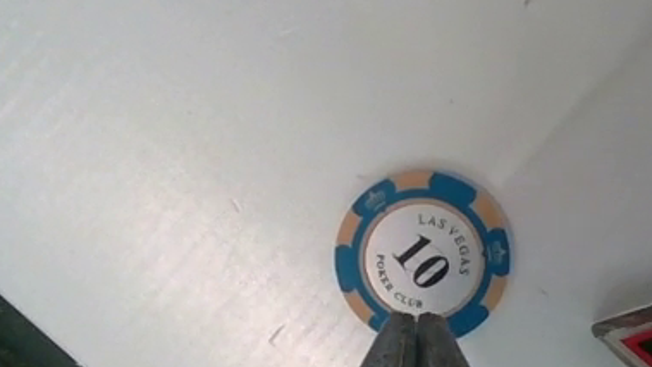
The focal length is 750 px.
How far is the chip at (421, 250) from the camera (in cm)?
17.4
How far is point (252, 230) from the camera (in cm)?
17.4
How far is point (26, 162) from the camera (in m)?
0.176
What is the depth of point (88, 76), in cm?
17.2
